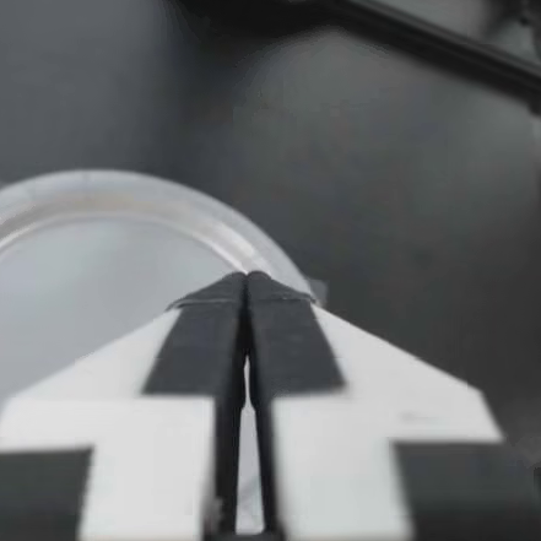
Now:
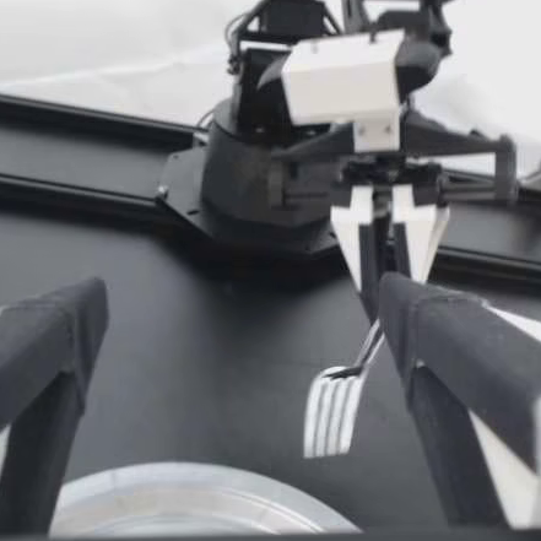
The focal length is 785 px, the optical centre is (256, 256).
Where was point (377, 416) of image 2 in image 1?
[319, 165]
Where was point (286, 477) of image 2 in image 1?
[232, 203]
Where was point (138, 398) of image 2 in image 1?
[111, 110]
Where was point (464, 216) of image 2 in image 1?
out of view
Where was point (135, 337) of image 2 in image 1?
[113, 52]
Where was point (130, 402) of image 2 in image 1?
[104, 114]
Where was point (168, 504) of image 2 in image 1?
[131, 209]
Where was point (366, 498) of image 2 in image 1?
[296, 232]
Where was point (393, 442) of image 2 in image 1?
[328, 189]
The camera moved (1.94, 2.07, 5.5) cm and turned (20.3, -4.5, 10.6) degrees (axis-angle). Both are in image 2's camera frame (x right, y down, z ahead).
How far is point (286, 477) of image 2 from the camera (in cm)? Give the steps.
Same point in image 1: (232, 203)
Lens distortion: small
Without the rotation = (232, 203) rotated by (-20.3, 4.5, -10.6) degrees = (311, 486)
Parallax in x = 311 − 286 = 25 px
Pixels from centre = 311 − 256 = 55 px
Depth = (focal length × move right − pixels from centre × move ahead) / parallax = (785 × 1.94 − 55 × 5.5) / 25 = (1522.9 − 302.5) / 25 = 1220.4 / 25 = 48.8 cm
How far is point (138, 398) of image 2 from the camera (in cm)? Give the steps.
Same point in image 1: (111, 110)
Lens distortion: small
Without the rotation = (111, 110) rotated by (-20.3, 4.5, -10.6) degrees = (176, 413)
Parallax in x = 176 − 138 = 38 px
Pixels from centre = 176 − 256 = -80 px
Depth = (focal length × move right − pixels from centre × move ahead) / parallax = (785 × 1.94 − (-80) × 5.5) / 38 = (1522.9 − (-440)) / 38 = 1962.9 / 38 = 51.7 cm
